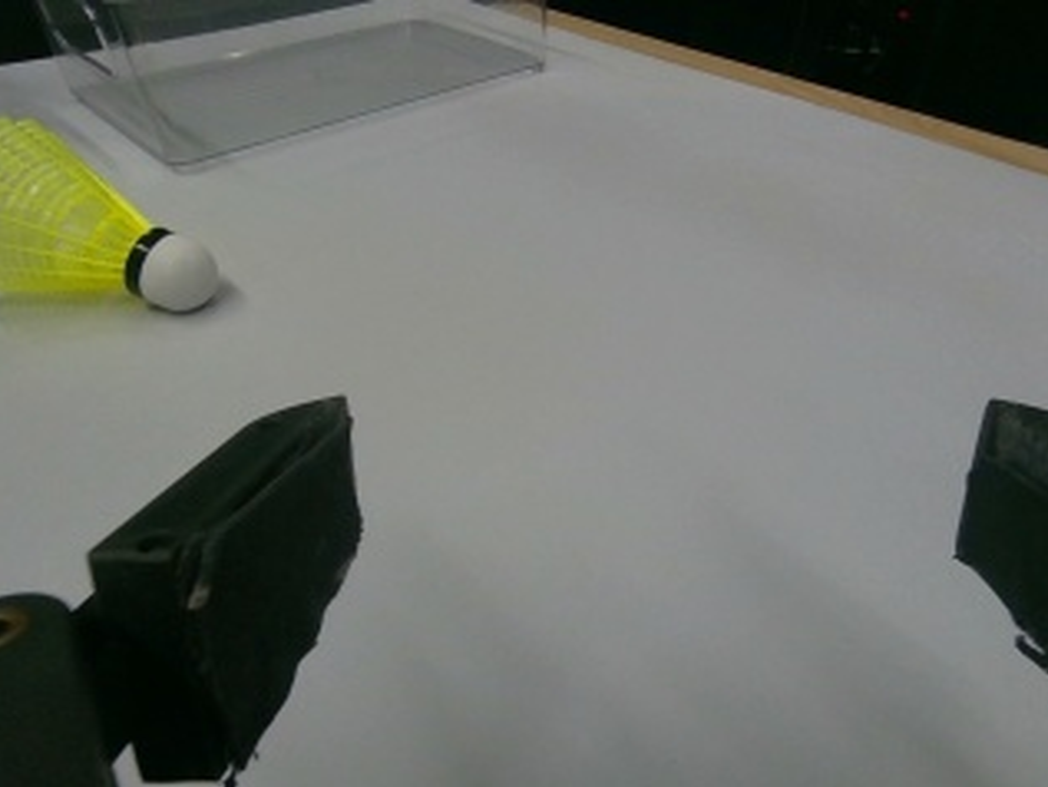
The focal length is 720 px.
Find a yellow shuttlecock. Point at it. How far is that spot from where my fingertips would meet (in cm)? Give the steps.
Where the fingertips would meet: pixel (640, 438), depth ~ 11.2 cm
Yellow shuttlecock: pixel (31, 229), depth ~ 24.4 cm
Ahead = object depth - fingertip depth = 24.4 - 11.2 = 13.2 cm
Right of the fingertips ~ -19.8 cm
Down from the fingertips ~ -6.3 cm
Distance = sqrt(ahead**2 + right**2 + down**2) = sqrt(13.2**2 + (-19.8)**2 + (-6.3)**2) = 24.6 cm
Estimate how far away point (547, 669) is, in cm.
16.3
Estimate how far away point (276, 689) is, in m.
0.073
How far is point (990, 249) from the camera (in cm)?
30.6
